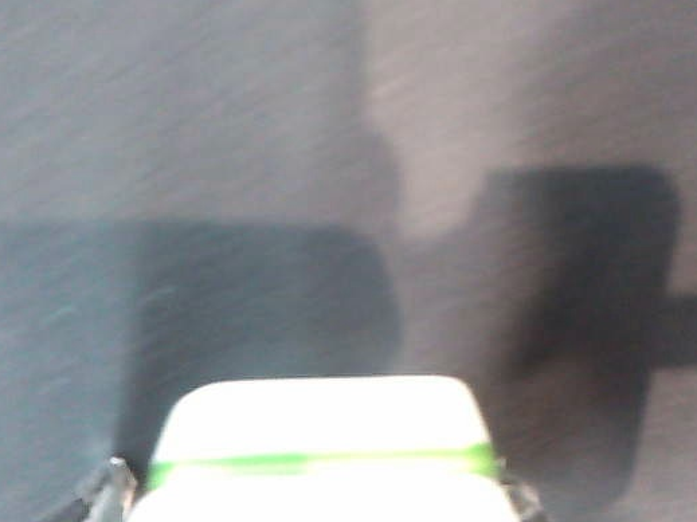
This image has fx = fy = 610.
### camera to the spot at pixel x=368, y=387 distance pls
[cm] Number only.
9

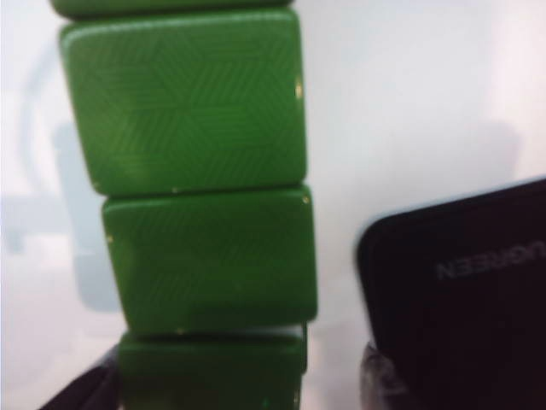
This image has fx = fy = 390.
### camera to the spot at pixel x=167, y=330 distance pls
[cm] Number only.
9

